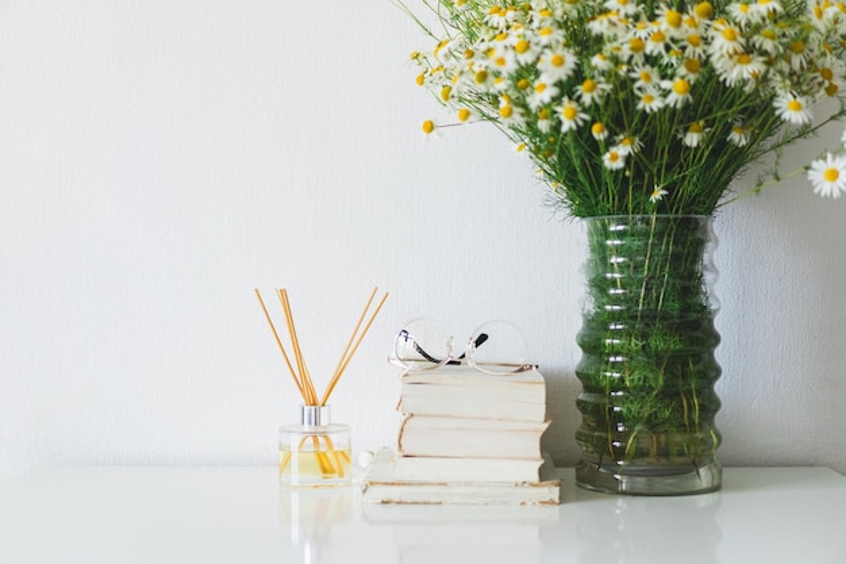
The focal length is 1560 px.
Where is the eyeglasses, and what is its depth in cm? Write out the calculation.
Position in the image: (477, 355)
Edge pixels: (393, 345), (526, 350)
Size in pixels = √((526 − 393)² + (350 − 345)²) = 133 px
Real size ≈ 13.9 cm
Distance = focal length × real size / size in pixels = 1560 × 13.9 / 133 = 163.0 cm
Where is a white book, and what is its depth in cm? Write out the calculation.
Position in the image: (456, 490)
Edge pixels: (364, 483), (560, 494)
Size in pixels = √((560 − 364)² + (494 − 483)²) = 196 px
Real size ≈ 18.0 cm
Distance = focal length × real size / size in pixels = 1560 × 18.0 / 196 = 143.3 cm
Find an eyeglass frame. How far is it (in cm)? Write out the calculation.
Position in the image: (450, 352)
Edge pixels: (393, 345), (537, 365)
Size in pixels = √((537 − 393)² + (365 − 345)²) = 145 px
Real size ≈ 14.0 cm
Distance = focal length × real size / size in pixels = 1560 × 14.0 / 145 = 150.6 cm
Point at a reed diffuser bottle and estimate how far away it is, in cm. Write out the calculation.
Position in the image: (315, 426)
Edge pixels: (287, 292), (312, 486)
Size in pixels = √((312 − 287)² + (486 − 292)²) = 196 px
Real size ≈ 19.0 cm
Distance = focal length × real size / size in pixels = 1560 × 19.0 / 196 = 151.2 cm
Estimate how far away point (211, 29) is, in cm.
166.0
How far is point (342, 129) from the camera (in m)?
1.653
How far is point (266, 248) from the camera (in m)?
1.653
